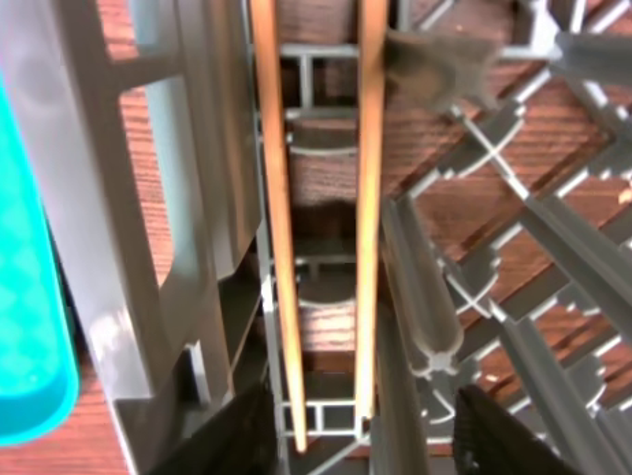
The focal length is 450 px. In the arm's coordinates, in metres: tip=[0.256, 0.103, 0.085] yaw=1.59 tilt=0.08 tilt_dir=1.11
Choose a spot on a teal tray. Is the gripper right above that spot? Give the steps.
Teal tray: at (3, 368)
Where the gripper would land: (348, 245)
Offset right in the image: about -0.156 m
Offset up in the image: about -0.067 m
Image right, in the arm's axes = (cos(yaw), sin(yaw)) = (cos(1.59), sin(1.59)) = (-0.019, 1.000)
Image up, in the arm's axes = (-sin(yaw), cos(yaw)) = (-1.000, -0.019)
Move = offset right * image right + offset up * image up = -0.156 * (-0.019, 1.000) + (-0.067) * (-1.000, -0.019) = (0.070, -0.155) m
Target = tip + move = (0.256, 0.103) + (0.070, -0.155) = (0.326, -0.052) m
Distance to move = sqrt(0.070^2 + (-0.155)^2) = 0.170 m
Lined up (within 0.02 m)? 0.170 >= 0.02, so no
